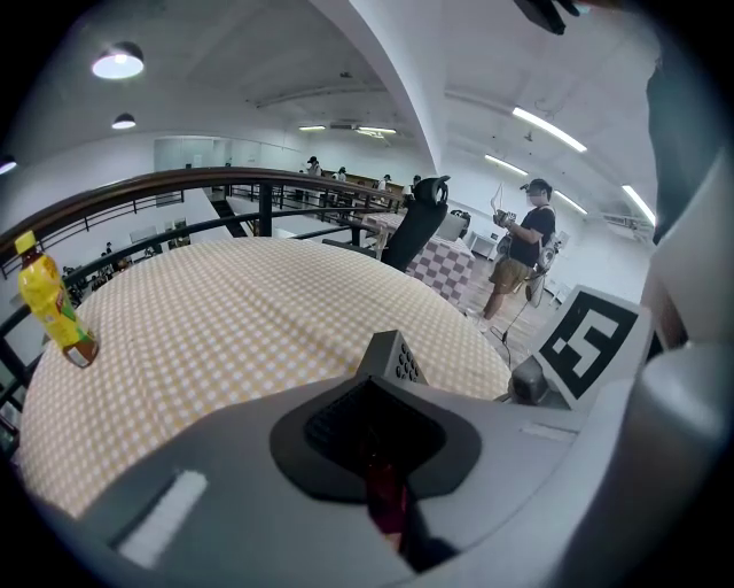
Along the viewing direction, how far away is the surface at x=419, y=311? Roughly 443 millimetres from the viewpoint.
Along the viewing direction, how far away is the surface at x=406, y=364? Roughly 147 millimetres from the viewpoint.
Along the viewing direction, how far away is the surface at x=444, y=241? Roughly 1533 millimetres from the viewpoint.
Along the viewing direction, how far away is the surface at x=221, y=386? Roughly 174 millimetres from the viewpoint.
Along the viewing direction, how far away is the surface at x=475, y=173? Roughly 5027 millimetres from the viewpoint.
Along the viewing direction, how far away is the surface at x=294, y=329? Roughly 293 millimetres from the viewpoint.
